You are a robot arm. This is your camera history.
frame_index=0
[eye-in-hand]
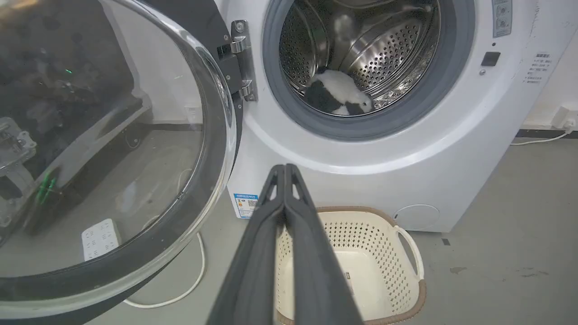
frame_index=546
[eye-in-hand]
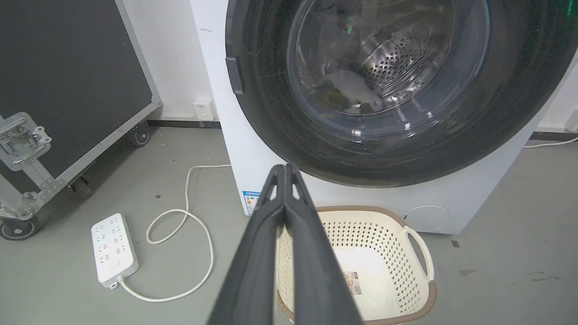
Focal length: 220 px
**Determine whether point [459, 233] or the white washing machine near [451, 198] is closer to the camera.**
white washing machine near [451, 198]

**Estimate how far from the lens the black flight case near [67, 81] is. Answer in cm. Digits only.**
67.6

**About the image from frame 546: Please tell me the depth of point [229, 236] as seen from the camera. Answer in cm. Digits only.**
66.0

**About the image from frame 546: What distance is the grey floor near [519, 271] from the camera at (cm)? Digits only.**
52.2

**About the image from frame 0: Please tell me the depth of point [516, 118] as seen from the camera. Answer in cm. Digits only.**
37.2

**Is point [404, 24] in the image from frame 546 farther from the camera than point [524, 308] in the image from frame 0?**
Nope

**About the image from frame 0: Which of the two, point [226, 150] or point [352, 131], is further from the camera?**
point [352, 131]

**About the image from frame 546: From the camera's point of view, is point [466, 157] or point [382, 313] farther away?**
point [382, 313]

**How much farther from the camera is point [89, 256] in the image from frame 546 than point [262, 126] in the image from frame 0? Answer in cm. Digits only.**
16.4

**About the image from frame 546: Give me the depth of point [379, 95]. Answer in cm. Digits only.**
42.6

